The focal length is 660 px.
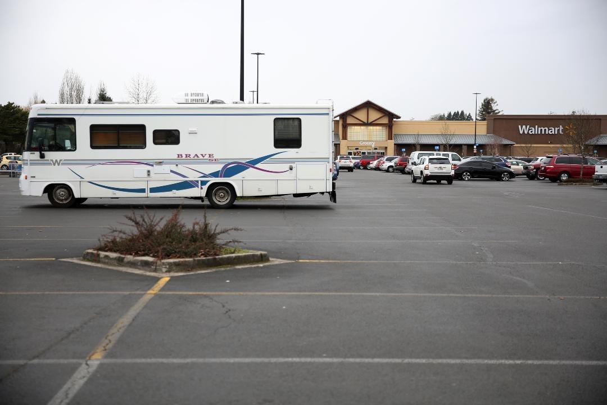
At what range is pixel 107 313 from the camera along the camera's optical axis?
6.96 meters

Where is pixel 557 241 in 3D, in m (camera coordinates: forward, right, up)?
(13.35, 5.16, -0.78)

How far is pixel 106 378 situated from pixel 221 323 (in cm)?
172

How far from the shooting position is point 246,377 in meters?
5.00

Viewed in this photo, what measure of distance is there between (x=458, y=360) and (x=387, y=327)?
1104mm

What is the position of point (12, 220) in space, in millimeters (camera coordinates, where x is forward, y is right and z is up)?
(17016, -7558, -459)

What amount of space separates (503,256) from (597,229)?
5.46m

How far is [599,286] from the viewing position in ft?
28.8

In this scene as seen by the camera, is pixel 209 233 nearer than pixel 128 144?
Yes

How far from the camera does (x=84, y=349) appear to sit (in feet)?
18.7

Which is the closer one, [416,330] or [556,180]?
[416,330]

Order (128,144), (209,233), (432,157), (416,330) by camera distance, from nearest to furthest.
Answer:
(416,330), (209,233), (128,144), (432,157)

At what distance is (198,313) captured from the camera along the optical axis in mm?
6965

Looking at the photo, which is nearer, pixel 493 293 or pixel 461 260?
pixel 493 293

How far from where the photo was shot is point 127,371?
5.13 meters

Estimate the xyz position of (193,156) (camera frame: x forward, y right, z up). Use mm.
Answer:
(20453, -3443, 1428)

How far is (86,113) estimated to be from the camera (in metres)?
20.7

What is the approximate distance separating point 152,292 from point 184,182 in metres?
12.8

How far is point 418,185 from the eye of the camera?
1460 inches

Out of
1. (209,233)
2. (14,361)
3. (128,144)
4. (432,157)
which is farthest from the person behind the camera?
(432,157)

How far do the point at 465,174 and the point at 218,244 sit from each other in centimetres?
3752

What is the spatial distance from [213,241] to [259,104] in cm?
1112

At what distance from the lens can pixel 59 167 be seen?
2066 cm
